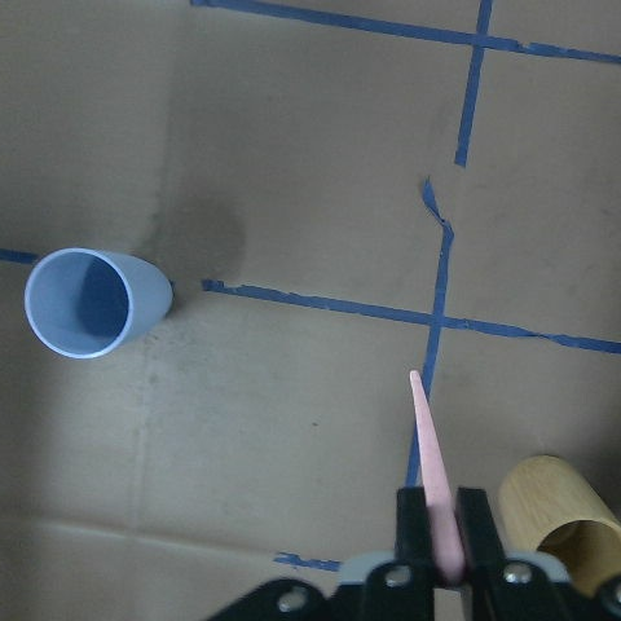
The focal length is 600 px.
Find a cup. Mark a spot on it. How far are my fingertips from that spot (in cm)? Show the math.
Where the fingertips would meet: at (441, 531), depth ~ 16.0 cm
Cup: at (92, 300), depth ~ 49.6 cm
Forward = object depth - fingertip depth = 49.6 - 16.0 = 33.6 cm
Right of the fingertips ~ -26.7 cm
Down from the fingertips ~ -6.5 cm
Total distance = sqrt(forward**2 + right**2 + down**2) = sqrt(33.6**2 + (-26.7)**2 + (-6.5)**2) = 43.4 cm
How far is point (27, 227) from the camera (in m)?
0.528
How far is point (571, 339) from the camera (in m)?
0.523
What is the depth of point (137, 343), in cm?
53.5
